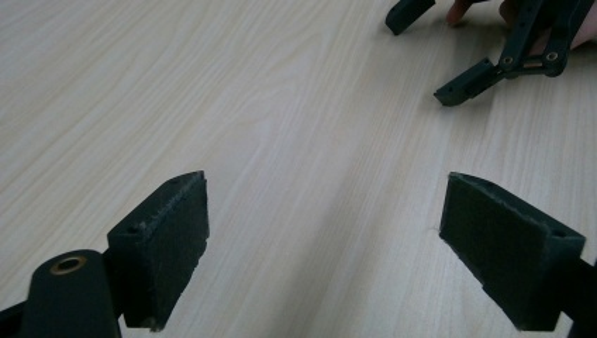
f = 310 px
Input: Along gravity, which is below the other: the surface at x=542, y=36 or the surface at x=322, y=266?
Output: The surface at x=322, y=266
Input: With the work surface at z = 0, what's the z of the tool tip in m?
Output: 0.083 meters
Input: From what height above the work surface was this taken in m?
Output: 0.187 meters
